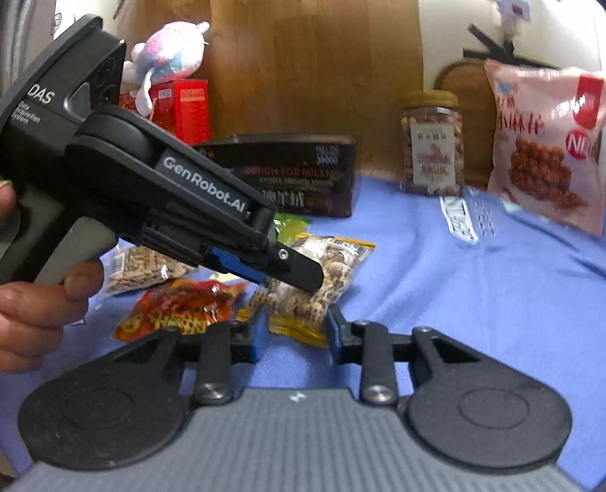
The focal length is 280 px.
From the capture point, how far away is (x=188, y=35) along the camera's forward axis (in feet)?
1.297

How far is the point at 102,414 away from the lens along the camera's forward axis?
40mm

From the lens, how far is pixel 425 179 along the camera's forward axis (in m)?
0.362

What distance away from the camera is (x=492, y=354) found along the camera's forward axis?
0.415ft

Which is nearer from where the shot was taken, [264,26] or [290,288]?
[290,288]

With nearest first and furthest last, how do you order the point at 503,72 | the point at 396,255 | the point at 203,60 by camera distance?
the point at 396,255
the point at 503,72
the point at 203,60

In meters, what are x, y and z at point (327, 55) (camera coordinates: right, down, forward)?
(0.055, -0.329, 0.409)

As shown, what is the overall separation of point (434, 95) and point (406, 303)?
1.014 feet

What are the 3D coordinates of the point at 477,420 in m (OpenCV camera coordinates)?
(0.037, 0.036, 0.040)

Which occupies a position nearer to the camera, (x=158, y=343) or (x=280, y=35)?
(x=158, y=343)

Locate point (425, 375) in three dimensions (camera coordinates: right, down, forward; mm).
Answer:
(36, 36, 66)

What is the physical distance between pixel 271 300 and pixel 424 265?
0.117m

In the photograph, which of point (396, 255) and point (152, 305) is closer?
point (152, 305)

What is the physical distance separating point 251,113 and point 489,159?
45.5cm

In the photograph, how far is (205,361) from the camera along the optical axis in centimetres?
7.0

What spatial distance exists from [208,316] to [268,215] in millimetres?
93

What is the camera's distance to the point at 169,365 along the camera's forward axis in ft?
0.227

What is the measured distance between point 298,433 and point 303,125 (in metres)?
0.522

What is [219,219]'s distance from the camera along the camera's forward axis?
0.091m

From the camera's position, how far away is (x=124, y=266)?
0.707 feet

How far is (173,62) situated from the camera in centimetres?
39.8

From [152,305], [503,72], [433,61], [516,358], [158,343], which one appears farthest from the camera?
[433,61]

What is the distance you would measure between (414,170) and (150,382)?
39.8cm
